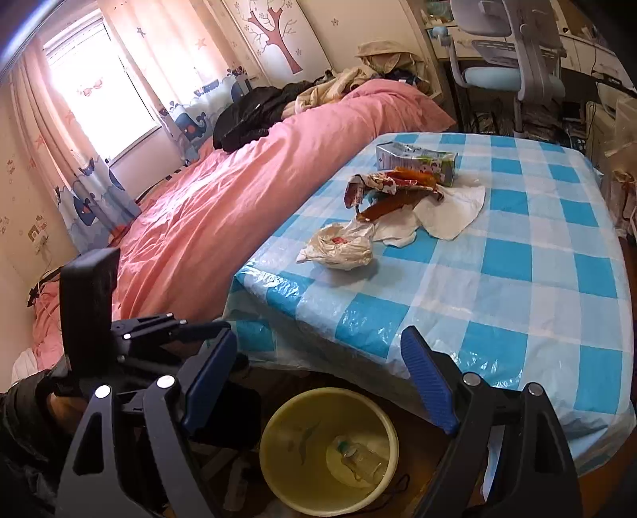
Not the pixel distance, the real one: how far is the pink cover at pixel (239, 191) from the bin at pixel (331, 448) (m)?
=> about 0.596 m
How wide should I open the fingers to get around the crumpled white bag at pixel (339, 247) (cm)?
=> about 7.4 cm
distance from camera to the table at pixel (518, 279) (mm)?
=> about 172 mm
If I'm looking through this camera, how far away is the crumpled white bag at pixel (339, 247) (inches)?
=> about 10.4 in
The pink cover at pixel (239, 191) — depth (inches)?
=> about 18.2 in
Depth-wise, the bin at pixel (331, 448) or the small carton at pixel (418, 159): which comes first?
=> the small carton
